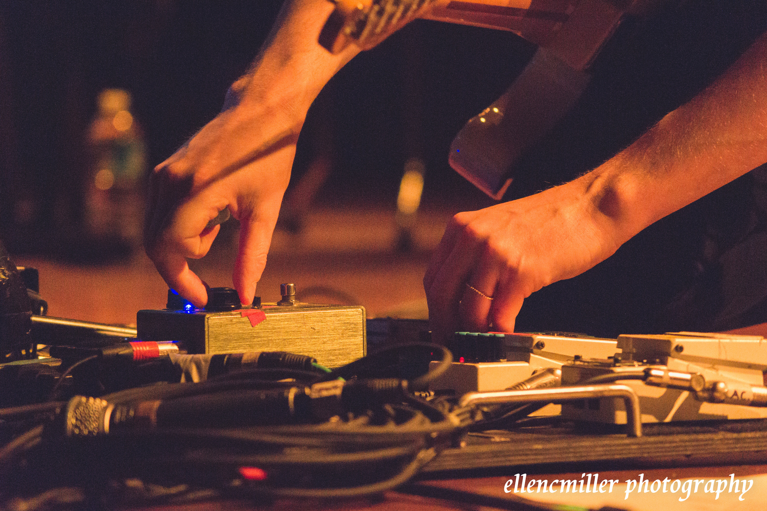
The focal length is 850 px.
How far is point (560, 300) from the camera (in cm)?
40.8
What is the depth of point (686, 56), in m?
0.35
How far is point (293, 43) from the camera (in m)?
0.31
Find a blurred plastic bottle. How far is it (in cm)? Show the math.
Location: (116, 172)
Endpoints: (114, 89), (116, 239)
Span in pixels = sqrt((116 - 114)^2 + (239 - 89)^2) = 150 px
True span ≈ 20.5 cm
Depth = focal length * true span / span in pixels = 850 * 20.5 / 150 = 116.2 cm
